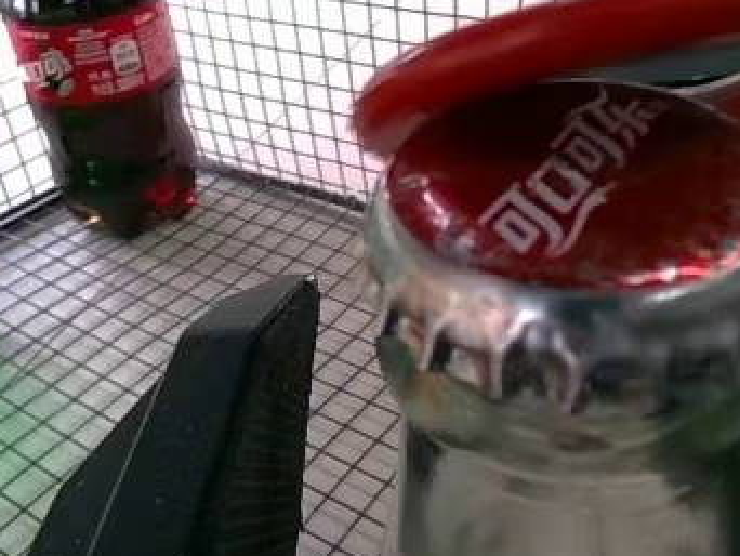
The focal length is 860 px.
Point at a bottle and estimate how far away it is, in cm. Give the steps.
Pixel: (83, 11)
Edges: (15, 56), (166, 8)
Apparent span = √((166 − 15)² + (56 − 8)²) = 158 px
Real span ≈ 5.7 cm
Depth = focal length × real span ÷ apparent span = 860 × 5.7 ÷ 158 = 31.0 cm
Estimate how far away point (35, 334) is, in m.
0.314
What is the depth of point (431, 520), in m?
0.079
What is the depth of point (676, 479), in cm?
7.2
